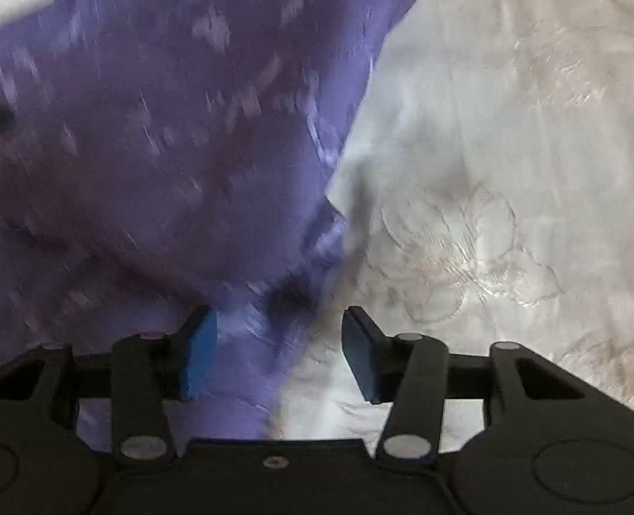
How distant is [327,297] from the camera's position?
7.11 inches

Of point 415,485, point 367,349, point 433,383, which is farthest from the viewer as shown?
point 367,349

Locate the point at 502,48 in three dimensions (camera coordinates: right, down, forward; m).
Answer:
(0.101, -0.109, 0.203)

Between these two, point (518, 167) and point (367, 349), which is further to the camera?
point (518, 167)

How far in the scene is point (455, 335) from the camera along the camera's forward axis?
164 mm

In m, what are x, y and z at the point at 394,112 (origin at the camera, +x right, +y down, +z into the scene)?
(0.039, -0.070, 0.208)

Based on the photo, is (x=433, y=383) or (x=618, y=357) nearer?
(x=433, y=383)

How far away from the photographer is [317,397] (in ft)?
0.539

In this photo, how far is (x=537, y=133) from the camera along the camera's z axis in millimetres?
181

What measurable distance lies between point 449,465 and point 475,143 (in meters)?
0.165

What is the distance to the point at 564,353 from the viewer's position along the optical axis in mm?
149

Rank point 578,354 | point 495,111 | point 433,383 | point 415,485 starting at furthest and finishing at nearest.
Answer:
point 495,111 → point 578,354 → point 433,383 → point 415,485

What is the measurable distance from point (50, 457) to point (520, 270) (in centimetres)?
16.7

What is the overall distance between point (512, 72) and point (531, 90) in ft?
0.048

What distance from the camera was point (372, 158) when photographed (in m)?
0.202

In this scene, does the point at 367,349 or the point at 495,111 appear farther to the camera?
the point at 495,111

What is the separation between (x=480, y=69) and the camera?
20.3 centimetres

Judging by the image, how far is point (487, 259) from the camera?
172 mm

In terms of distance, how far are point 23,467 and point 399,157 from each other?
186mm

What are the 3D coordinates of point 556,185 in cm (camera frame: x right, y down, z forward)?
(10.4, -2.9, 17.1)

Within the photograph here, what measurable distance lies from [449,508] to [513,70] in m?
0.212

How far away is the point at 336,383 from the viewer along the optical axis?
0.546ft

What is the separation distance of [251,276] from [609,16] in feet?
0.786
